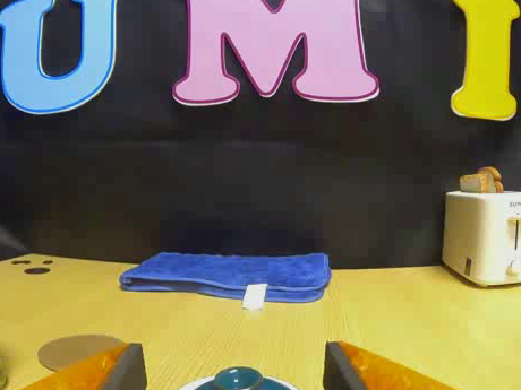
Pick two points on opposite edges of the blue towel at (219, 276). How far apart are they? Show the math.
True size: about 36.0 cm
Edge pixels: (121, 276), (330, 278)
Size in pixels = sqrt((330 - 121)^2 + (278 - 276)^2) = 209 px
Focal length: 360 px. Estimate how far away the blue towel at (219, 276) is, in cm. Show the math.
Depth = focal length * true size / size in pixels = 360 * 36.0 / 209 = 62.0 cm
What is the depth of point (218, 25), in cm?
59.1
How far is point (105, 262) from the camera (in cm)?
77.5
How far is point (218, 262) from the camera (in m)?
0.692
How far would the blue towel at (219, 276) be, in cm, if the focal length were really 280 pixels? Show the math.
Depth = focal length * true size / size in pixels = 280 * 36.0 / 209 = 48.2 cm
